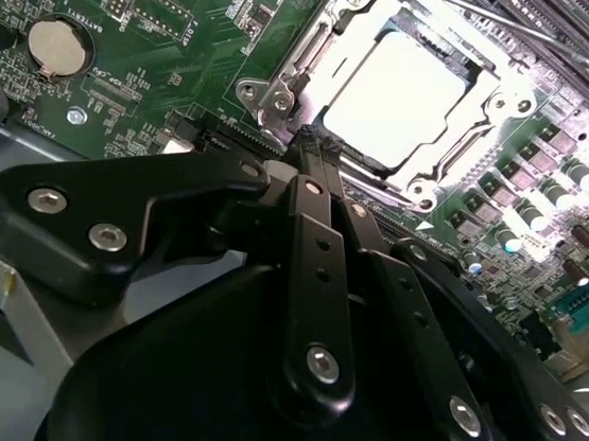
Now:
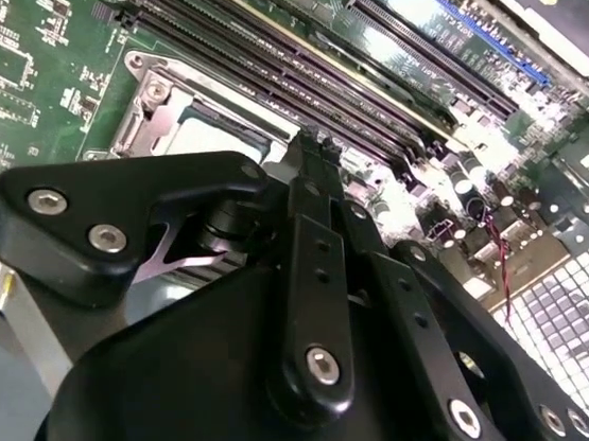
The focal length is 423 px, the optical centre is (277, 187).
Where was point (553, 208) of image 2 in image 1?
out of view
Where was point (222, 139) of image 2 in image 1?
[423, 64]
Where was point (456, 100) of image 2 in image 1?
out of view
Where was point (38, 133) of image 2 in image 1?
[188, 53]
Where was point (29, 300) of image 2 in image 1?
on the gripper
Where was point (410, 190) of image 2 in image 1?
out of view
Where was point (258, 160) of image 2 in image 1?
[461, 94]
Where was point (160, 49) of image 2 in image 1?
out of view
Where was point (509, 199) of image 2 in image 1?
out of view
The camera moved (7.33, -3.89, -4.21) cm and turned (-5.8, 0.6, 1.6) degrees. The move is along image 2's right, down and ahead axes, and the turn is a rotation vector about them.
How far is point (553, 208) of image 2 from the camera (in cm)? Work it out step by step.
Match in image 1: out of view, so can't triangulate
Depth ≈ 21.2 cm
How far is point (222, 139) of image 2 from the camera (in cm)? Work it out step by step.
Match in image 1: (423, 64)
Lens distortion: small
With the camera's turn undone = (423, 64) rotated by (5.8, -0.6, -1.6) degrees = (419, 12)
Parallax in x = 419 - 222 = 197 px
Pixels from centre = 419 - 277 = 142 px
Depth = (focal length × move right - pixels from centre × move ahead) / parallax = (423 × 7.33 - 142 × (-4.21)) / 197 = (3100.59 - (-597.82)) / 197 = 3698.41 / 197 = 18.8 cm
